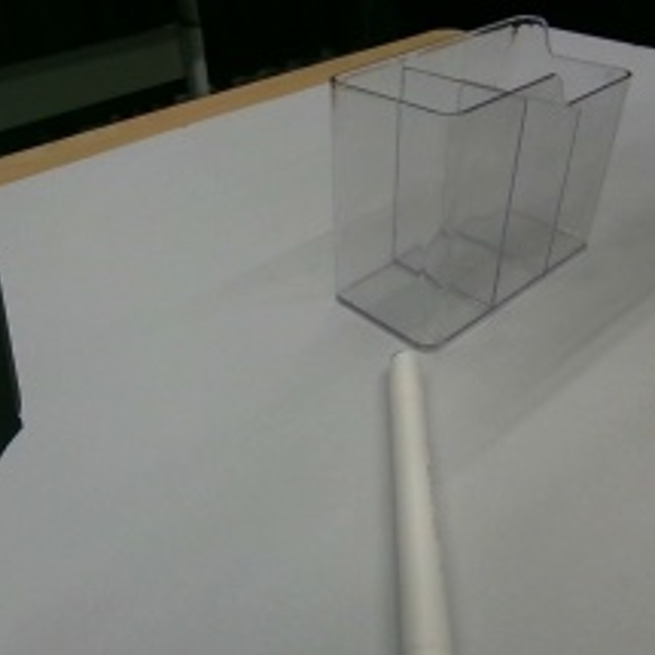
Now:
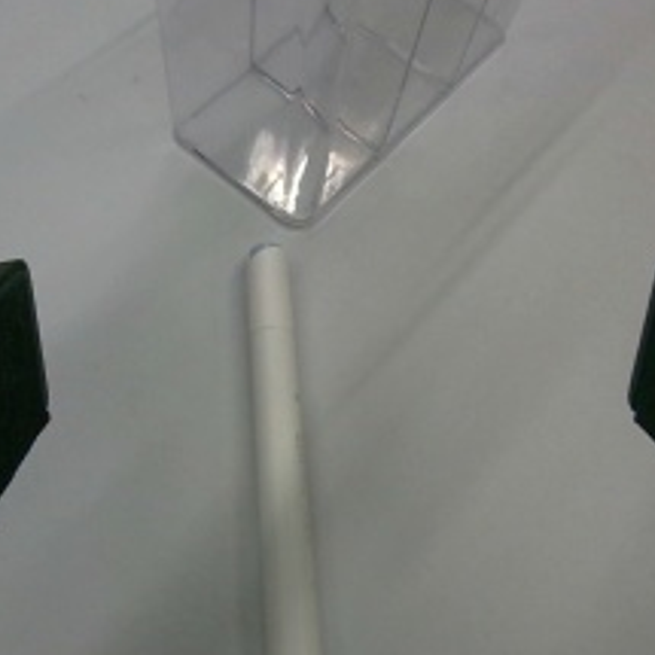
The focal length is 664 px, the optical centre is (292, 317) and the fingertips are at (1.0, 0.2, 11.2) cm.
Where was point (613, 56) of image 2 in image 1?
out of view
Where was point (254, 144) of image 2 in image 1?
[395, 300]
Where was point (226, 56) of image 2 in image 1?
[376, 255]
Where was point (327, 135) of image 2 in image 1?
[449, 296]
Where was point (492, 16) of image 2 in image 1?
[565, 230]
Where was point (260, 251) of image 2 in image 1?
[399, 354]
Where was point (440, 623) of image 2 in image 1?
[558, 640]
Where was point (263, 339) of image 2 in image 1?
[400, 405]
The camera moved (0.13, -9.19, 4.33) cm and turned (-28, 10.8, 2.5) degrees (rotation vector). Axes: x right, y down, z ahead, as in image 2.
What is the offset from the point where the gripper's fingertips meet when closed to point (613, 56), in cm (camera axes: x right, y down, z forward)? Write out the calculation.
Match in image 1: out of view, so can't triangulate
Depth ≈ 25.8 cm
Right of the camera ≈ 12.6 cm
Down from the camera ≈ -10.3 cm
Offset = (right, down, depth) − fingertips = (12.6, -10.3, 25.8) − (1.0, 0.2, 11.2) = (11.6, -10.5, 14.6) cm
Between the fingers? no
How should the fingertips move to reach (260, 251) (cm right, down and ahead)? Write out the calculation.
Match in image 1: (399, 354)
Lens distortion: small
With the camera's turn undone = (399, 354) rotated by (28, -10.8, -2.5) degrees = (269, 8)
Disparity in y = 8 − 251 = -243 px
Pixels from centre = 8 − 317 = -309 px
Depth = (focal length × move down − pixels from centre × move ahead) ÷ disparity = (664 × (-9.19) − (-309) × 4.33) ÷ (-243) = (-6102.16 − (-1337.97)) ÷ (-243) = -4764.19 ÷ (-243) = 19.6 cm
Right of the camera = (x − centre x) × depth ÷ focal length = (260 − 292) × 19.6 ÷ 664 = -0.9 cm
Down from the camera = (y − centre y) × depth ÷ focal length = (251 − 317) × 19.6 ÷ 664 = -1.9 cm
Offset = (right, down, depth) − fingertips = (-0.9, -1.9, 19.6) − (1.0, 0.2, 11.2) = (-1.9, -2.1, 8.4) cm
Between the fingers? no
